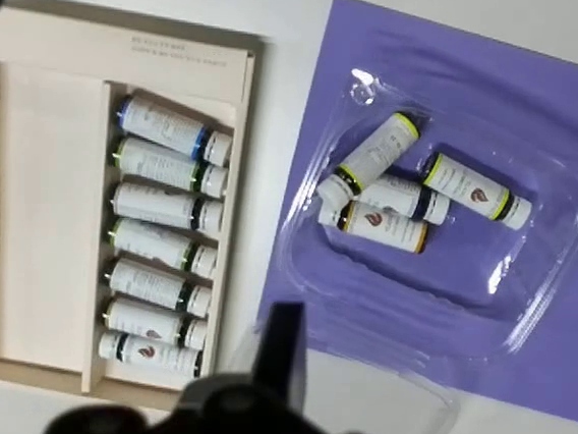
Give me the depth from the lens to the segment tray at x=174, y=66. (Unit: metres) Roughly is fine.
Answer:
Depth: 0.50 metres.
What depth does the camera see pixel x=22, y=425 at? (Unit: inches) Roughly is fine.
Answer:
Maybe 25 inches.
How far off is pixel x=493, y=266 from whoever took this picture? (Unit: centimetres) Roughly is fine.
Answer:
About 54 centimetres.
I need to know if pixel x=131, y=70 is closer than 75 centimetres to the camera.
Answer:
yes
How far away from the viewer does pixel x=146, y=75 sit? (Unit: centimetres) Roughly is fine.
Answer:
About 51 centimetres.
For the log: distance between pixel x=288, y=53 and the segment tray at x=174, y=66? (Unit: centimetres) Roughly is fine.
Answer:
It comes to 8 centimetres.
